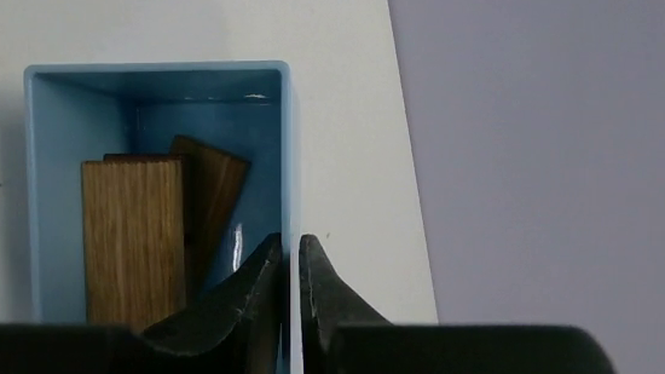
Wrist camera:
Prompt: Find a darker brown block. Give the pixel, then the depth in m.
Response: x=214, y=194, 0.16 meters

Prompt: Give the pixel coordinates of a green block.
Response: Can't see any green block

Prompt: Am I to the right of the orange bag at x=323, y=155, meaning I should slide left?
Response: No orange bag visible

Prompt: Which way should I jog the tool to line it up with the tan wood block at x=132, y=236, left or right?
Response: Left

